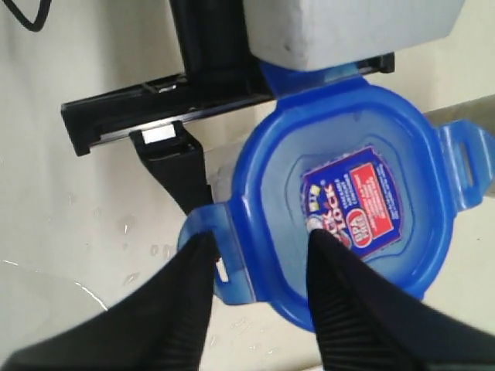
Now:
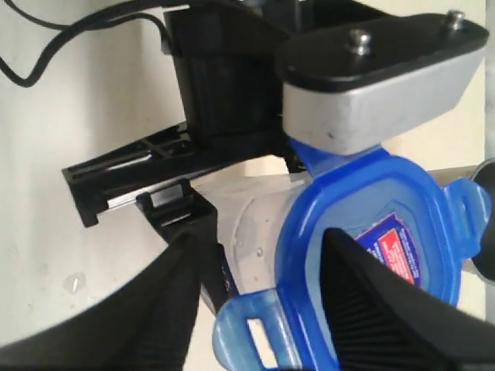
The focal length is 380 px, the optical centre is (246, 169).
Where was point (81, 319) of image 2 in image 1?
on the gripper
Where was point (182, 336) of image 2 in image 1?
on the gripper
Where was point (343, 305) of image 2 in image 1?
on the gripper
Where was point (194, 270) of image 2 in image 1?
on the gripper
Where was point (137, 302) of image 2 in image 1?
on the gripper
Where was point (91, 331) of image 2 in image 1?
on the gripper
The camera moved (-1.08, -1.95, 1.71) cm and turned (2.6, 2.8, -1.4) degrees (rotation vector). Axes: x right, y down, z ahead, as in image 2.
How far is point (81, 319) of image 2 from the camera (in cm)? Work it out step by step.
Match in image 1: it moves with the camera, so can't triangulate
Depth ≈ 6.8 cm
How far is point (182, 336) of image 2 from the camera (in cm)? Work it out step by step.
Match in image 1: it moves with the camera, so can't triangulate
Depth ≈ 9.7 cm
